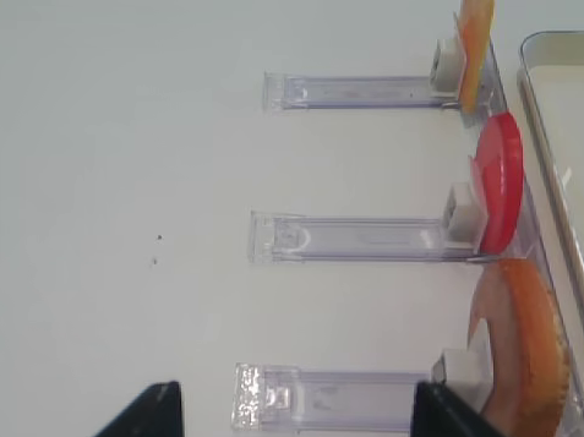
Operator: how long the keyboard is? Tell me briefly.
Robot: I can't answer that: there isn't a keyboard in the photo.
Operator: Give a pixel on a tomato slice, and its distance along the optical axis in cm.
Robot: (x=500, y=184), 33.5 cm
